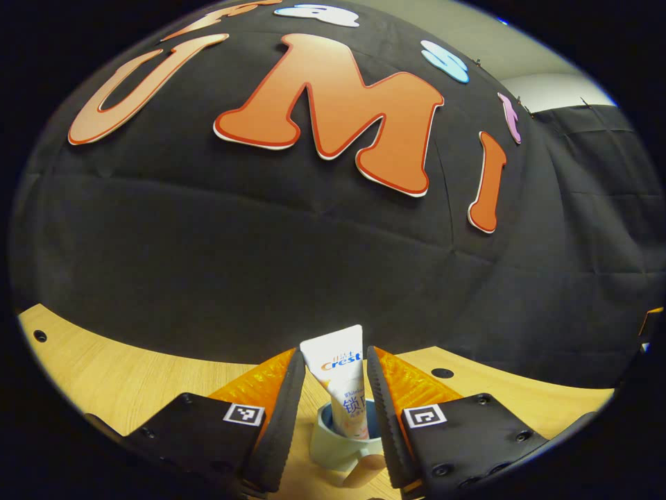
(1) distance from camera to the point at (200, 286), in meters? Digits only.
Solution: 0.281
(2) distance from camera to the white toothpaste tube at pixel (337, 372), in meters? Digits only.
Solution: 0.123
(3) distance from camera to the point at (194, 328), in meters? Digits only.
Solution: 0.287
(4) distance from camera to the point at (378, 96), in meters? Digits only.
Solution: 0.314
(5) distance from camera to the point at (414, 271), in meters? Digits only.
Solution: 0.430
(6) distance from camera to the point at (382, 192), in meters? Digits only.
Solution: 0.365
